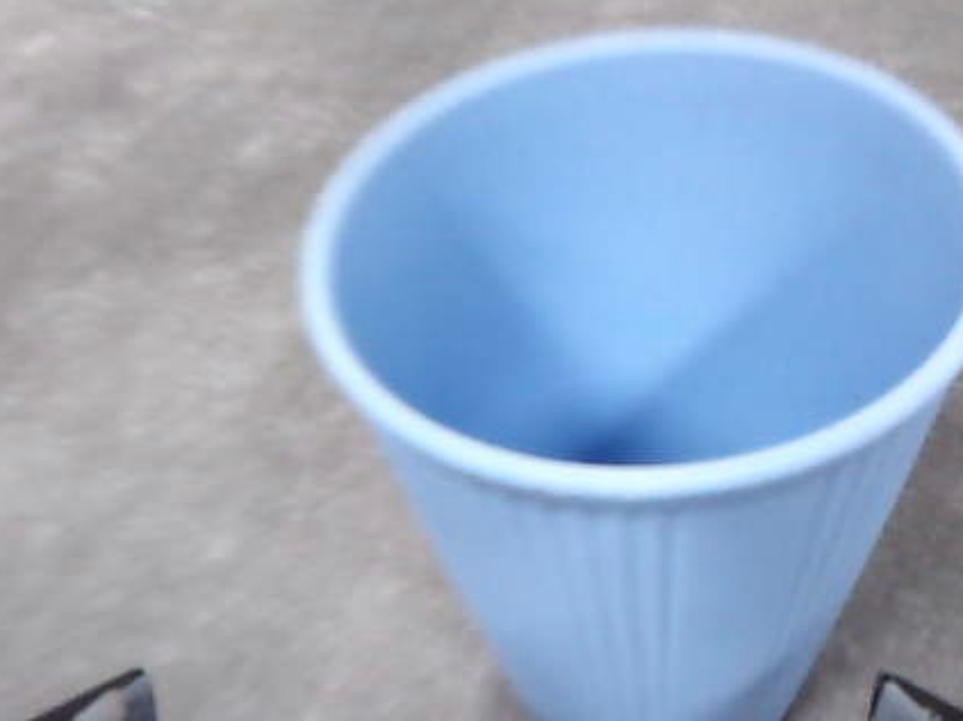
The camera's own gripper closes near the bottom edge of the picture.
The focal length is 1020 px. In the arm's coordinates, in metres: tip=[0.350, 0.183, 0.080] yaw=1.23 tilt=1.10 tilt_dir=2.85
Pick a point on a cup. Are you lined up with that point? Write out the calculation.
Cup: pixel (661, 412)
Going straight down, the gripper lands at: (515, 697)
Offset right in the image ≈ 0.025 m
Offset up in the image ≈ 0.066 m
Image right, in the arm's axes = (cos(yaw), sin(yaw)) = (cos(1.23), sin(1.23)) = (0.334, 0.942)
Image up, in the arm's axes = (-sin(yaw), cos(yaw)) = (-0.942, 0.334)
Move = offset right × image right + offset up × image up = 0.025 × (0.334, 0.942) + 0.066 × (-0.942, 0.334) = (-0.054, 0.046) m
New position = tip + move = (0.350, 0.183) + (-0.054, 0.046) = (0.296, 0.229) m
Distance to move = √((-0.054)² + 0.046²) = 0.071 m
Lined up (within 0.02 m)? 0.071 ≥ 0.02, so no
